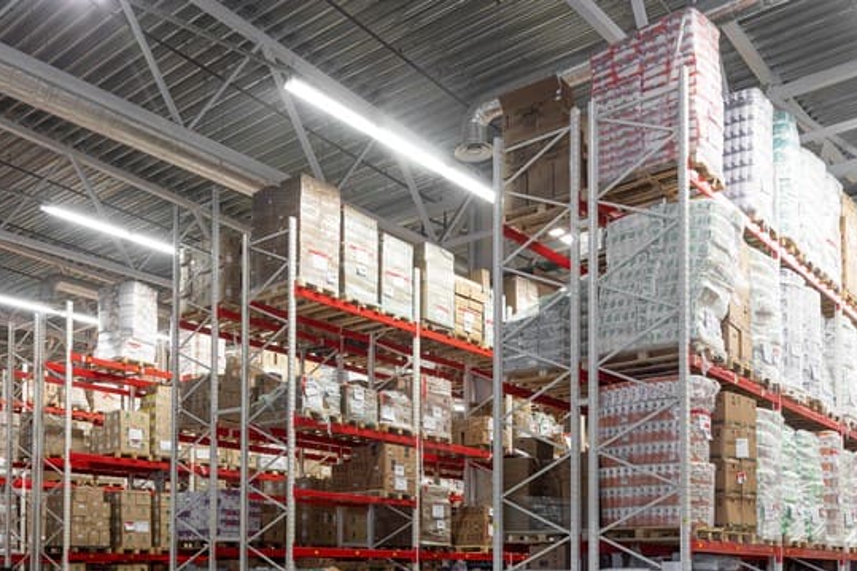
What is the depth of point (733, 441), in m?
8.539
